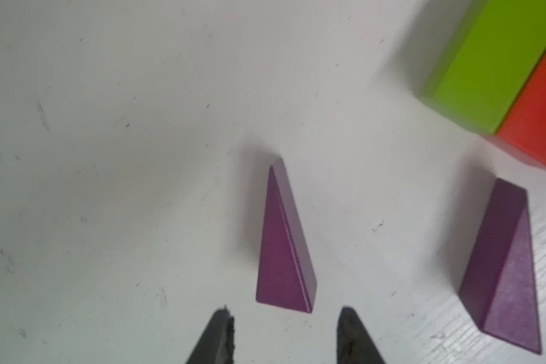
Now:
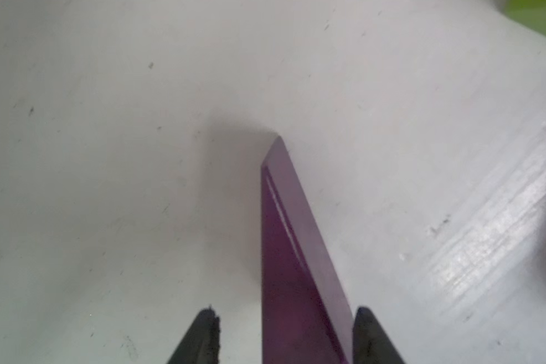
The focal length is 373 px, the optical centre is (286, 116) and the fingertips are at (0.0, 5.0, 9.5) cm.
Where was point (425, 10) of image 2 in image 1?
[373, 92]
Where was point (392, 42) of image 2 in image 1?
[354, 109]
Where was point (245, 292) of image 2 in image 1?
[249, 258]
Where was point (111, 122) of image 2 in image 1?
[176, 138]
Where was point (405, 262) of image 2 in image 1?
[354, 250]
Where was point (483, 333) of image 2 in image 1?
[403, 306]
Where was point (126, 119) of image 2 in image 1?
[187, 137]
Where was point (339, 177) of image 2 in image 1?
[316, 189]
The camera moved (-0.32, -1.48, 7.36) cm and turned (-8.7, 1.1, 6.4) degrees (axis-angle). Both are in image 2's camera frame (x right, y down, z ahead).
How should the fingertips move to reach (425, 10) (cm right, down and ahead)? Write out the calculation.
In image 1: (373, 92)
Lens distortion: small
Corrected for the turn = (373, 92) rotated by (8.7, -1.1, -6.4) degrees = (361, 25)
Parallax in x = 361 - 425 = -64 px
Pixels from centre = 361 - 286 = 75 px
Depth = (focal length * move right - pixels from centre * move ahead) / parallax = (373 * (-0.32) - 75 * 7.36) / (-64) = (-119.36 - 552) / (-64) = -671.36 / (-64) = 10.5 cm
Right of the camera ~ 3.9 cm
Down from the camera ~ -2.8 cm
From the fingertips = (right, down, depth) - fingertips = (3.9, -2.8, 10.5) - (0.0, 5.0, 9.5) = (3.9, -7.8, 1.0) cm
If I closed now, would that point be between the fingertips? no
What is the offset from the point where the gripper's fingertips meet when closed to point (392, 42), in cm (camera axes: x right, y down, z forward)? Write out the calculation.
In image 1: (354, 109)
Lens distortion: small
Corrected for the turn = (354, 109) rotated by (8.7, -1.1, -6.4) degrees = (343, 45)
Parallax in x = 343 - 392 = -49 px
Pixels from centre = 343 - 286 = 57 px
Depth = (focal length * move right - pixels from centre * move ahead) / parallax = (373 * (-0.32) - 57 * 7.36) / (-49) = (-119.36 - 419.52) / (-49) = -538.88 / (-49) = 11.0 cm
Right of the camera ~ 3.1 cm
Down from the camera ~ -2.0 cm
From the fingertips = (right, down, depth) - fingertips = (3.1, -2.0, 11.0) - (0.0, 5.0, 9.5) = (3.1, -7.0, 1.5) cm
If I closed now, would that point be between the fingertips? no
